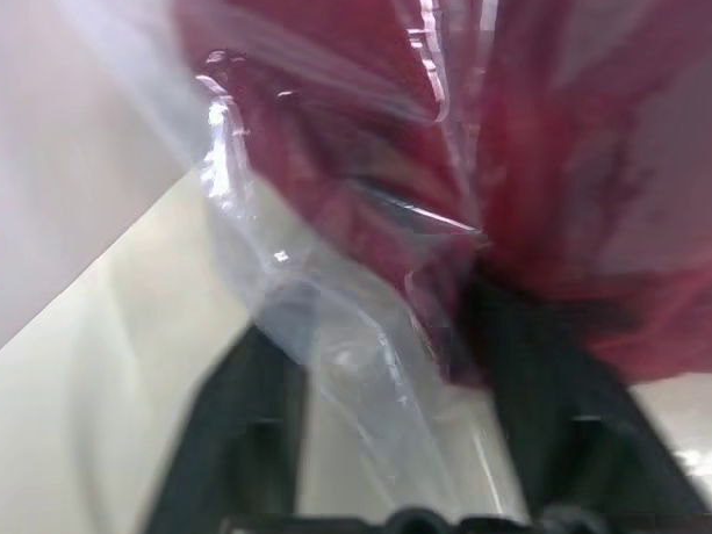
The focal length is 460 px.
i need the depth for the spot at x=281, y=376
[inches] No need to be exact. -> 3 inches, roughly.
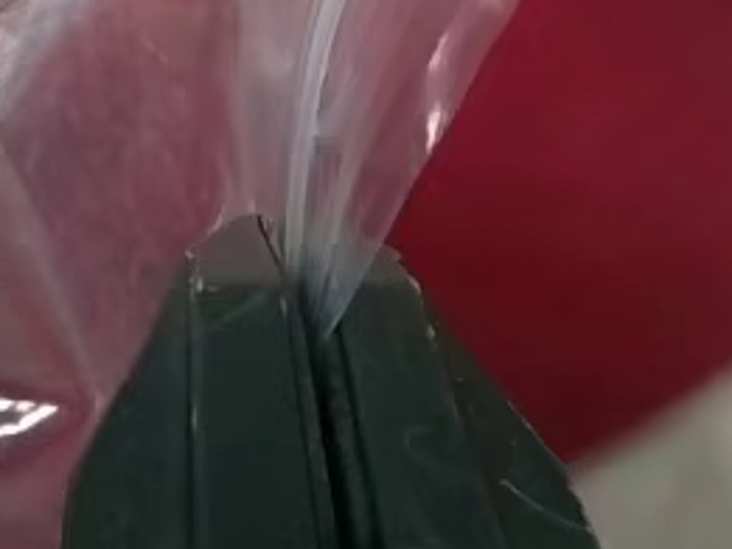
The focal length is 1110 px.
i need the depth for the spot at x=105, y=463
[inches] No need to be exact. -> 3 inches, roughly.
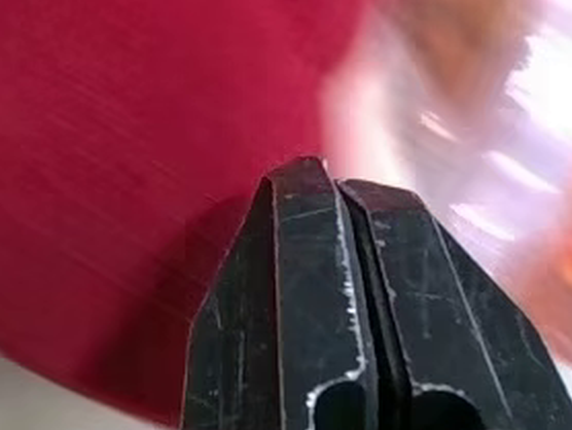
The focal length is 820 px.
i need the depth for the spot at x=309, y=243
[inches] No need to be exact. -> 3 inches, roughly.
